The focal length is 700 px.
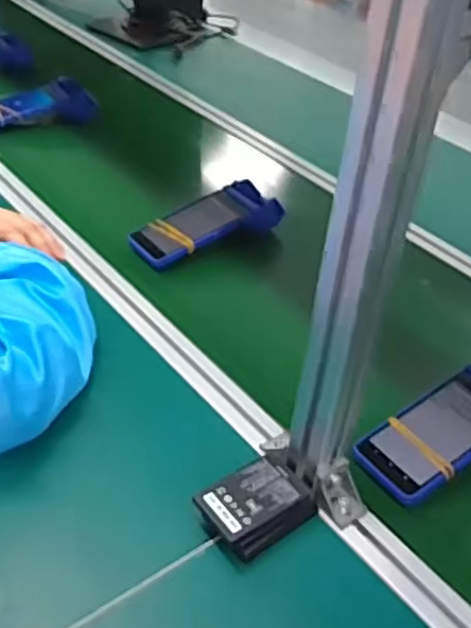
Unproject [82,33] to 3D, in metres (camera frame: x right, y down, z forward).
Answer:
(-0.373, -0.681, 1.725)

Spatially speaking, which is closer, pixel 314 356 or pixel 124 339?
pixel 314 356

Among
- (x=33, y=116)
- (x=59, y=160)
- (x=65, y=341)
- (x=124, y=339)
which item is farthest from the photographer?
(x=59, y=160)

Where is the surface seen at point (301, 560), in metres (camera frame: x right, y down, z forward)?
(0.058, 0.214, 0.606)

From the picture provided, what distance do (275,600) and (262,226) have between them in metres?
0.537

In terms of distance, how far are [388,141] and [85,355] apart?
16.52 inches

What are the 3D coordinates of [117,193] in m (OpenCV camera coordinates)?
(-0.312, -0.317, 1.860)

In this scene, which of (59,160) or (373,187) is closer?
(373,187)

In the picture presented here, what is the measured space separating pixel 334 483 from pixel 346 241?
0.834 feet

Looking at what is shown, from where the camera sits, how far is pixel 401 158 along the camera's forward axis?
1.485ft

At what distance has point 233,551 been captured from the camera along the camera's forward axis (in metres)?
0.592

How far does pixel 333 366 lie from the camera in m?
0.564

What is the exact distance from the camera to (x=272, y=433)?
0.715 m

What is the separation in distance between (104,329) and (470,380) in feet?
1.347

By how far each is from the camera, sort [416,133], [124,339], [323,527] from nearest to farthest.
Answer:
1. [416,133]
2. [323,527]
3. [124,339]

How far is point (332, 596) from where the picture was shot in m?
0.587

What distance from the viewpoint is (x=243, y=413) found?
0.739 metres

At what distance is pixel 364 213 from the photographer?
47.9cm

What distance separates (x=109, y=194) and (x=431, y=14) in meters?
1.538

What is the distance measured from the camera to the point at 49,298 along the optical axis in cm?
74.5

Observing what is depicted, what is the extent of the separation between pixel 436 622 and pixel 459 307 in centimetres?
48.1

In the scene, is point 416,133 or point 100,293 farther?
point 100,293

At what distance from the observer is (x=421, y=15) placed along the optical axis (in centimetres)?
39.7
